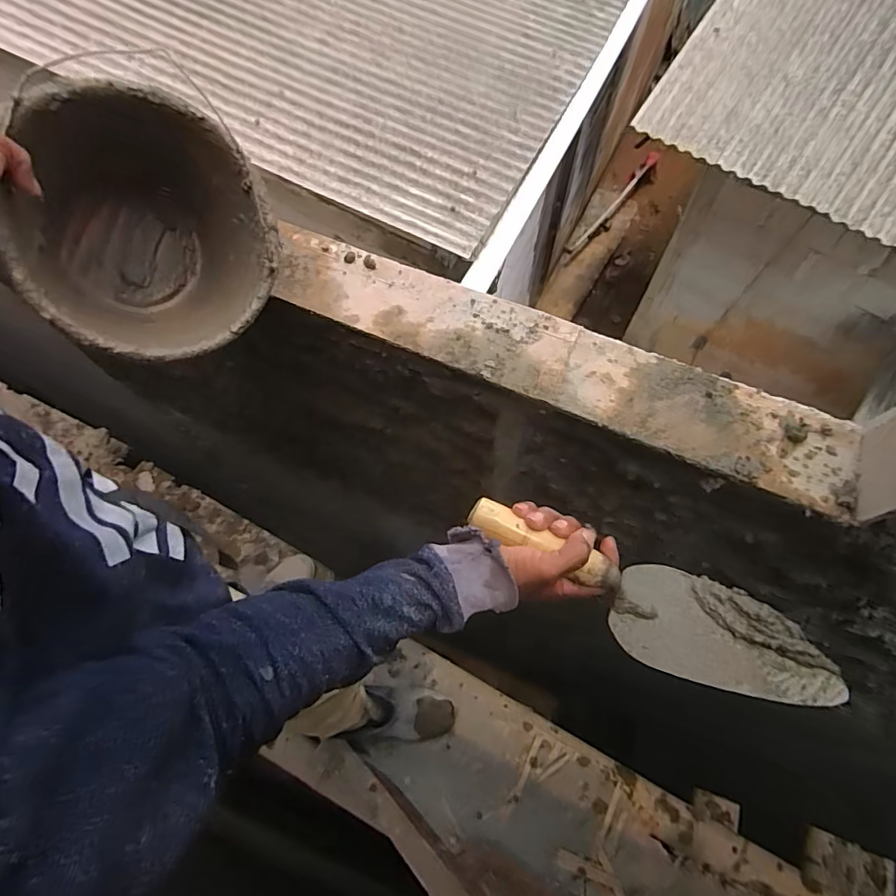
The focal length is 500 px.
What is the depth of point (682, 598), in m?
0.417
